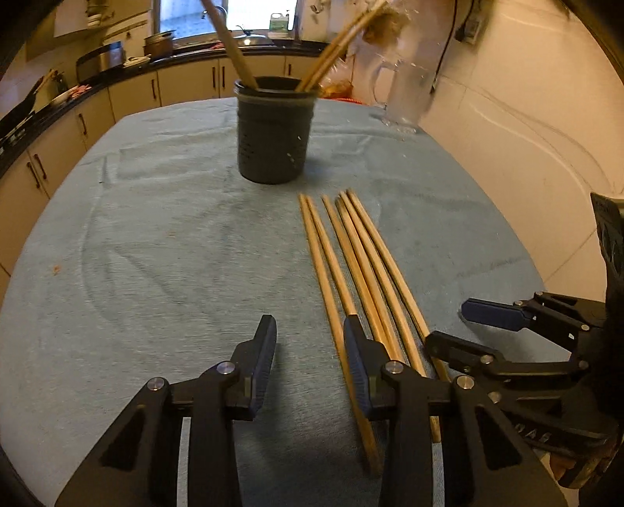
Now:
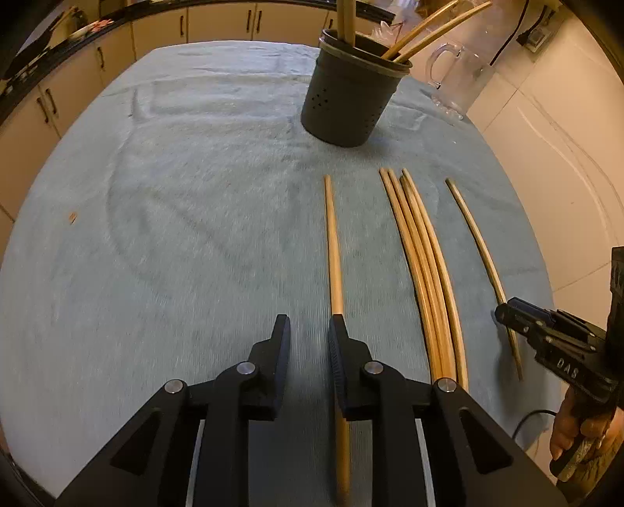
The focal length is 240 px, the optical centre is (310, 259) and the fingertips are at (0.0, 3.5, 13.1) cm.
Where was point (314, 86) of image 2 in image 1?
[239, 134]
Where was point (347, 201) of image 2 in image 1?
[276, 232]
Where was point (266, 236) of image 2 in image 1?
[201, 273]
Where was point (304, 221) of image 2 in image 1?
[234, 256]
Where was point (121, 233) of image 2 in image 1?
[91, 280]
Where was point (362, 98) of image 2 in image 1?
[279, 135]
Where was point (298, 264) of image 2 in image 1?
[227, 294]
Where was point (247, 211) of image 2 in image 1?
[186, 254]
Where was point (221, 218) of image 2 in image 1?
[165, 262]
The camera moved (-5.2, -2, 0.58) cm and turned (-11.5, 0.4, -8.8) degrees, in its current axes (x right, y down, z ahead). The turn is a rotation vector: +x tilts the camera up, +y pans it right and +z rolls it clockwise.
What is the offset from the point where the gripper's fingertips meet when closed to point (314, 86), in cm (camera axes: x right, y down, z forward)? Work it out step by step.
In image 1: (239, 134)
Lens distortion: too large to triangulate
Depth by eye ≈ 17.3 cm
Right of the camera ≈ 0.4 cm
Down from the camera ≈ -15.4 cm
From the fingertips = (right, down, depth) - fingertips = (0.4, -15.4, 17.3) - (0.0, 3.5, 13.1) = (0.4, -18.9, 4.2) cm
Would closing now pinch that exact spot? no
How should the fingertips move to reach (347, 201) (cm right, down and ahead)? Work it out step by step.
In image 1: (276, 232)
Lens distortion: small
Without the rotation = (276, 232) rotated by (11.5, -0.4, 8.8) degrees = (281, 176)
Shift in x = 281 - 347 = -66 px
Pixels from centre = 281 - 310 = -29 px
Depth = (focal length · move right - pixels from centre · move ahead) / shift = (240 · (-5.2) - (-29) · 0.58) / (-66) = (-1248 - (-16.82)) / (-66) = -1231.18 / (-66) = 18.7 cm
Right of the camera ≈ 2.9 cm
Down from the camera ≈ -4.7 cm
From the fingertips = (right, down, depth) - fingertips = (2.9, -4.7, 18.7) - (0.0, 3.5, 13.1) = (2.9, -8.2, 5.6) cm
Would closing now pinch that exact spot? no
